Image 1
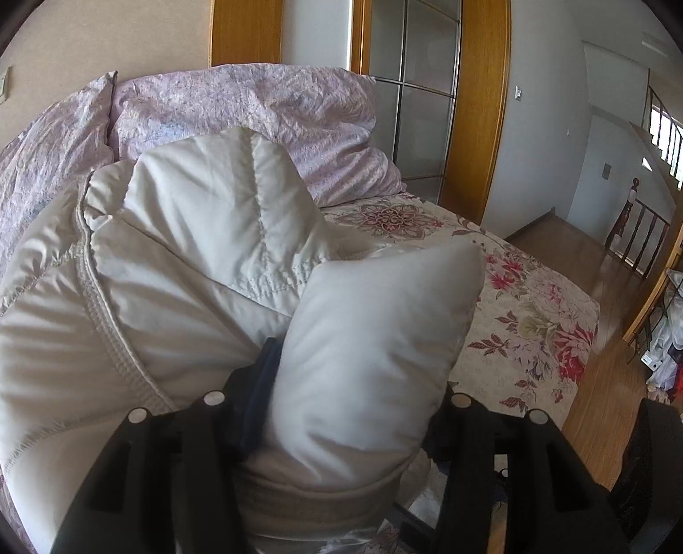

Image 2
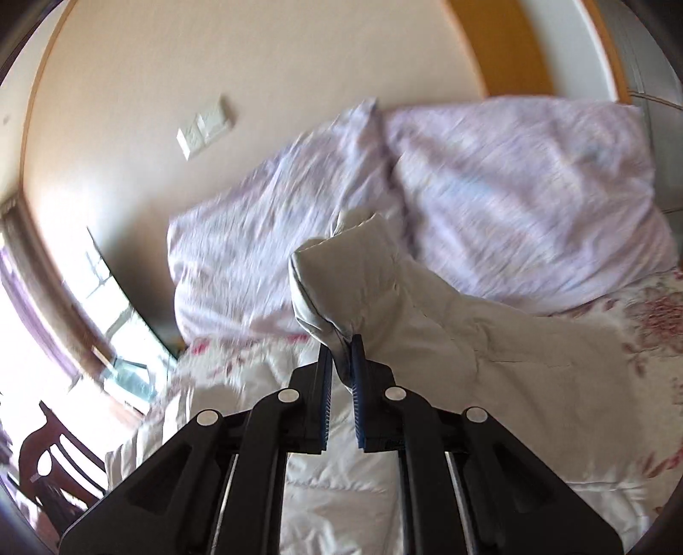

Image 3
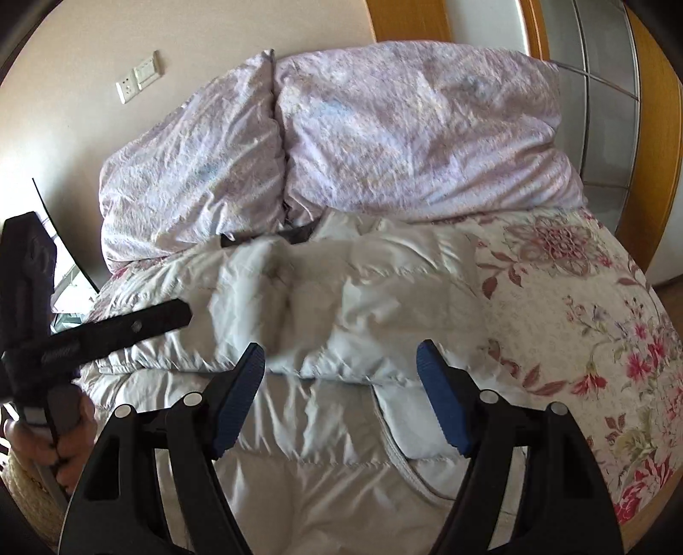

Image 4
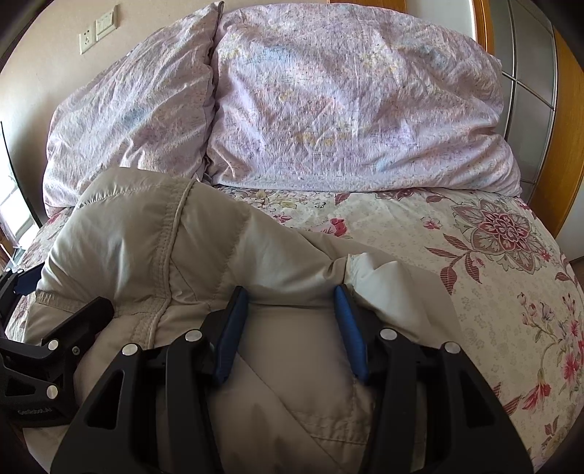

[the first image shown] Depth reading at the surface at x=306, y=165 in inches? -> 18.0
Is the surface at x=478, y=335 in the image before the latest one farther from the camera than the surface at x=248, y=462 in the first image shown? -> yes
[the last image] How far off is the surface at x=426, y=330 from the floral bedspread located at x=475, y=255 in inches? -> 7.1
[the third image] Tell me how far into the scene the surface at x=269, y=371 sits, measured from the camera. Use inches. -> 8.7
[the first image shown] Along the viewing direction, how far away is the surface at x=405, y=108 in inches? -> 44.2
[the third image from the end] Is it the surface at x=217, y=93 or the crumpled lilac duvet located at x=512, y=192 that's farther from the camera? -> surface at x=217, y=93
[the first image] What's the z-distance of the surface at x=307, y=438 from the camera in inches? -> 2.5
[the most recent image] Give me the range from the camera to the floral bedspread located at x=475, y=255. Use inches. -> 7.5
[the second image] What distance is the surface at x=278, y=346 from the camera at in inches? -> 16.5
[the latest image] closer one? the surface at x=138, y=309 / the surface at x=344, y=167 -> surface at x=138, y=309
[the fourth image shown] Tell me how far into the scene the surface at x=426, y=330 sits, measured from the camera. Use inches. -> 3.3
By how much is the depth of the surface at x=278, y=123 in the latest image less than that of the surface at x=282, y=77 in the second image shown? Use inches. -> 5.2
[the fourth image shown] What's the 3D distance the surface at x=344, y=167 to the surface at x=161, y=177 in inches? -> 9.3
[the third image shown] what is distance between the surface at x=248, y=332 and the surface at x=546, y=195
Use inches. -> 19.7
